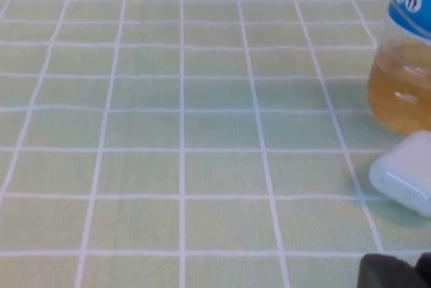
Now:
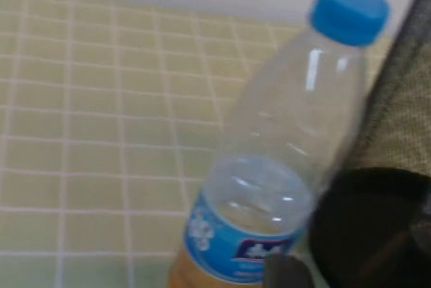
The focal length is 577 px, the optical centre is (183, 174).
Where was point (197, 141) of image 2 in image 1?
out of view
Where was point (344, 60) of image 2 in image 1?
out of view
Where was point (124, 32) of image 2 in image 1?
out of view
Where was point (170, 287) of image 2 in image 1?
[373, 90]
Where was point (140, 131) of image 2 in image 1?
out of view
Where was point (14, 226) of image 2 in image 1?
[204, 59]
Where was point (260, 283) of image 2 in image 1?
out of view
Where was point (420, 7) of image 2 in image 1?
out of view
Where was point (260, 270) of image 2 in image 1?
out of view
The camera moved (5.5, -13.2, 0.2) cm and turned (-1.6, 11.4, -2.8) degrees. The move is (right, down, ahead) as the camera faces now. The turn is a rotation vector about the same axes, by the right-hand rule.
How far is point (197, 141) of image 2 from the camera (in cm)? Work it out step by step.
Same point in image 1: out of view, so can't triangulate
Depth by eye ≈ 51.2 cm
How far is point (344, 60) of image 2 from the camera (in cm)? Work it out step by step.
Same point in image 1: out of view, so can't triangulate
Depth by eye ≈ 25.2 cm
